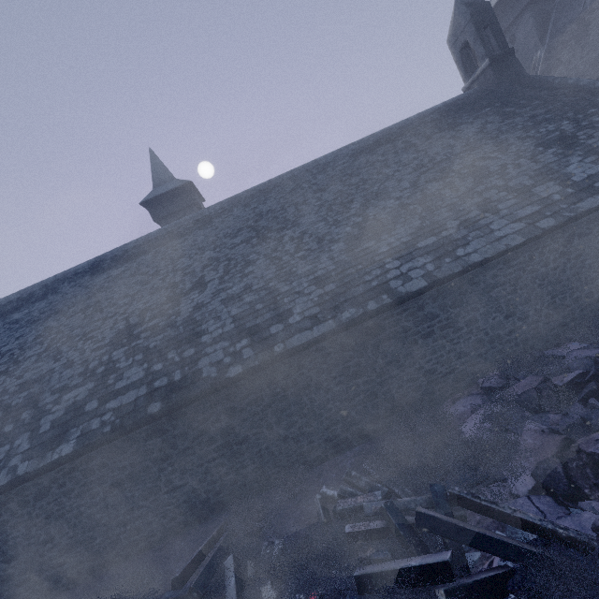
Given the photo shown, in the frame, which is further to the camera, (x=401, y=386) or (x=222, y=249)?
(x=222, y=249)

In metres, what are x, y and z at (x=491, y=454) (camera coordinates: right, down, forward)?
(3.13, 2.52, 4.87)

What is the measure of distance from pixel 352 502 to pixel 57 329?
1110 centimetres

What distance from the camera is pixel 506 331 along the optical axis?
24.7ft

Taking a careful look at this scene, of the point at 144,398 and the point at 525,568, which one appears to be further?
the point at 144,398

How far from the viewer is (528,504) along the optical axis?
13.2ft

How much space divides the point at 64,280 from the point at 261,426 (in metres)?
11.4

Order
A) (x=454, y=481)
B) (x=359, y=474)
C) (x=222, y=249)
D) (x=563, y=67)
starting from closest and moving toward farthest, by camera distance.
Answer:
(x=454, y=481) → (x=359, y=474) → (x=222, y=249) → (x=563, y=67)

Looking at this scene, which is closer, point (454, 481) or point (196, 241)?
point (454, 481)

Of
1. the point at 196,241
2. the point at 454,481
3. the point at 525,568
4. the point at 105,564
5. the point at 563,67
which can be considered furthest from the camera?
the point at 563,67

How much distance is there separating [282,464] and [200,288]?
18.5 feet

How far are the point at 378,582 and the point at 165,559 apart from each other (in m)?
5.20

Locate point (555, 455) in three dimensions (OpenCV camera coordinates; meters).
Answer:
(3.65, 2.22, 4.27)

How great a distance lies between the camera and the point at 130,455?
7012mm

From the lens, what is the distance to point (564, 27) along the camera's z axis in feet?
55.9

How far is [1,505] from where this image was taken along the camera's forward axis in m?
6.85

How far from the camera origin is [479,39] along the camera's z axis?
13258 millimetres

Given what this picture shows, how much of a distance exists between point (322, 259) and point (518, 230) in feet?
16.6

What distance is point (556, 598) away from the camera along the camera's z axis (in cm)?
303

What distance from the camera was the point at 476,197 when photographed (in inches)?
348

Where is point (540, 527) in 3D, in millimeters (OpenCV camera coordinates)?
(2820, 2666, 3504)

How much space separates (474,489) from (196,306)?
25.5ft

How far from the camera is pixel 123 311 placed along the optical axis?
10.1 m
